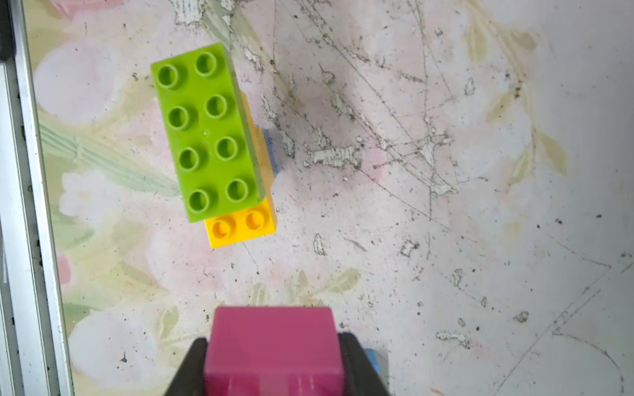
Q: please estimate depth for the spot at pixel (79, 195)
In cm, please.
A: 25.3
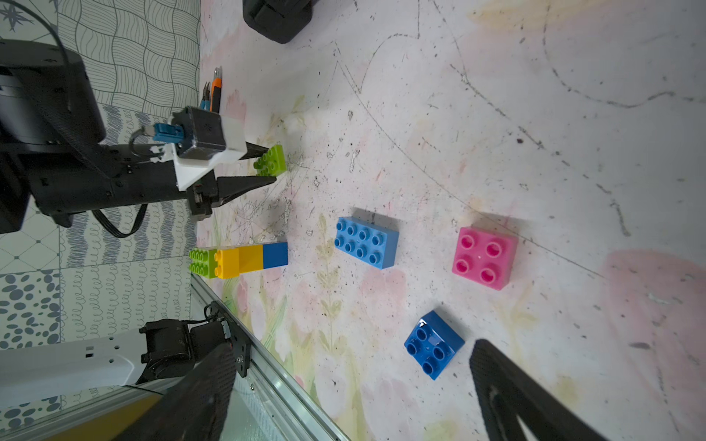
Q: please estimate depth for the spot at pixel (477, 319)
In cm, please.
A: 18.4
